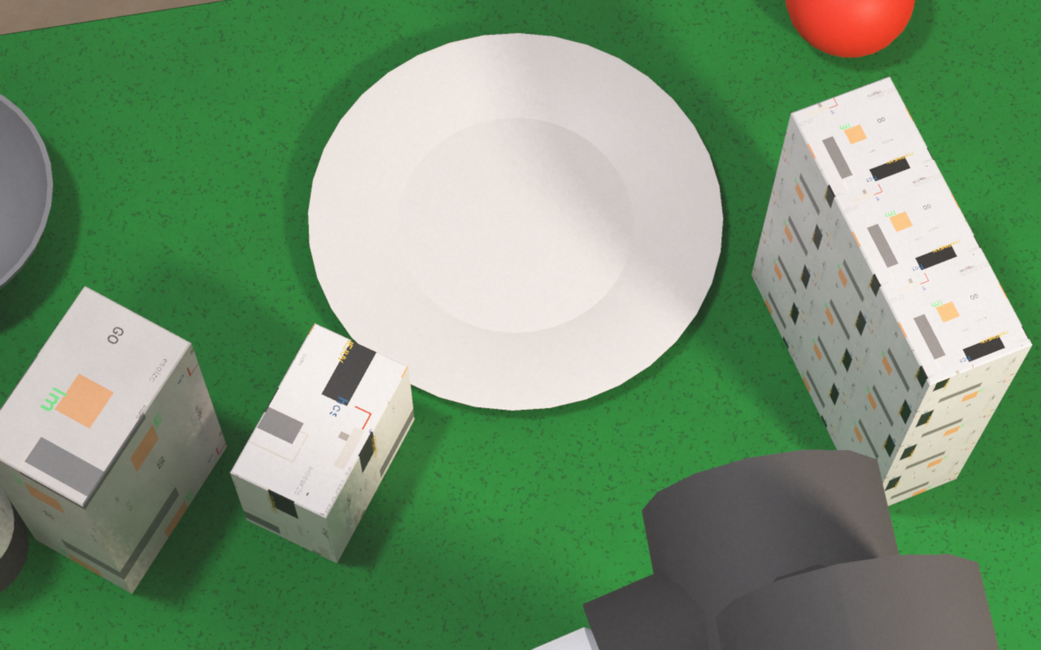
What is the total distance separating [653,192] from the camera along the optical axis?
4.355 ft

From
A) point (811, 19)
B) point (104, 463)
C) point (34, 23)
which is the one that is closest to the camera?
point (104, 463)

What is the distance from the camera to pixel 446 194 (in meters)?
1.332

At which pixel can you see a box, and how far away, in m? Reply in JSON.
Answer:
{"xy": [108, 439], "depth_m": 1.114}

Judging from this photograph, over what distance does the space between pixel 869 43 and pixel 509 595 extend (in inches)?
14.91

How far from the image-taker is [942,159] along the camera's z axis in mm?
1346

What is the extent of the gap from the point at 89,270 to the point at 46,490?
231 mm

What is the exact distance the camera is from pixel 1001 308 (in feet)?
3.587

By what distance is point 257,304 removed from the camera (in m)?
1.310

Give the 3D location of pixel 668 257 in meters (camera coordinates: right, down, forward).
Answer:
(0.083, -0.038, 1.310)

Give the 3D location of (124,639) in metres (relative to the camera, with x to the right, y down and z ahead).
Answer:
(-0.211, 0.168, 1.237)

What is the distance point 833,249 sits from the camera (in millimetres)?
1148

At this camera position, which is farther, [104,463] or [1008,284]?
[1008,284]

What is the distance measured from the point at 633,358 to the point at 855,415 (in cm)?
13.4

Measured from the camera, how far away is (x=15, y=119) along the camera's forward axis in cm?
130.4

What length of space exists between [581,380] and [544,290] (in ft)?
0.203

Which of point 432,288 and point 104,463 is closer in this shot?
point 104,463

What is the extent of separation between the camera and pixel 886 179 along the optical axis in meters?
1.118
